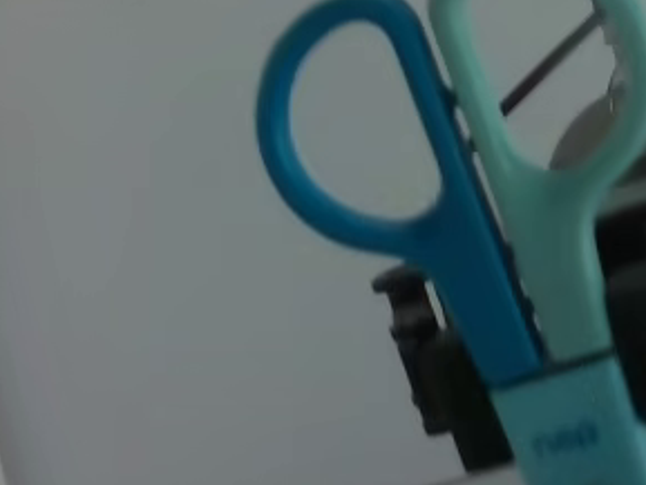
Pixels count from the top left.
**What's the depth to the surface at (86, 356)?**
84.2 cm from the camera.

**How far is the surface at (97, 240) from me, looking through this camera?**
The depth is 81.7 cm.

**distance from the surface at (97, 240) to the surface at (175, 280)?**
My estimate is 5.3 cm.

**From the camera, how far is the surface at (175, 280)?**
I'd estimate 83.3 cm.

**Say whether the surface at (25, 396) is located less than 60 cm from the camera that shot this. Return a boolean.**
False

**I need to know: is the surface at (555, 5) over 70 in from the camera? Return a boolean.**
False

